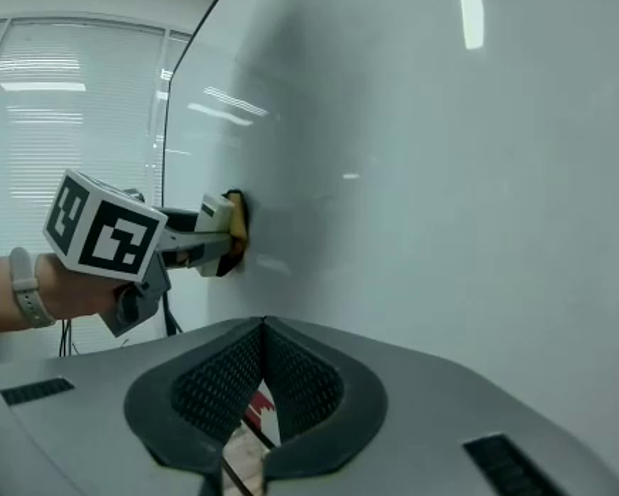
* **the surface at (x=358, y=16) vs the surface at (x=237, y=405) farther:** The surface at (x=358, y=16)
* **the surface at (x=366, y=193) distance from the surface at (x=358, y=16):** 15.8 cm
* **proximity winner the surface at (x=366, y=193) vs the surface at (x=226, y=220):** The surface at (x=366, y=193)
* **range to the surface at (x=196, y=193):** 39.4 cm
